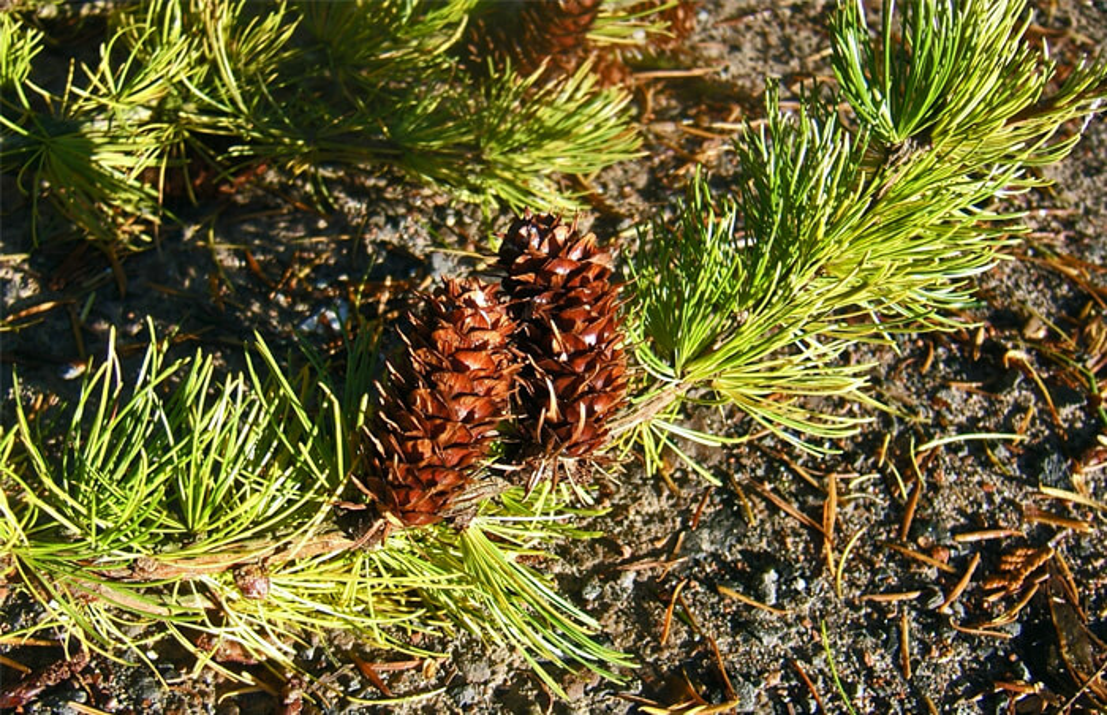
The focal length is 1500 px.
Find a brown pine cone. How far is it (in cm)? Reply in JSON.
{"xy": [563, 332], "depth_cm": 24.5}
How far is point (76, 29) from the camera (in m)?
0.358
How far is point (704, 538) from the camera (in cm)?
29.7
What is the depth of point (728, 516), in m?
0.301
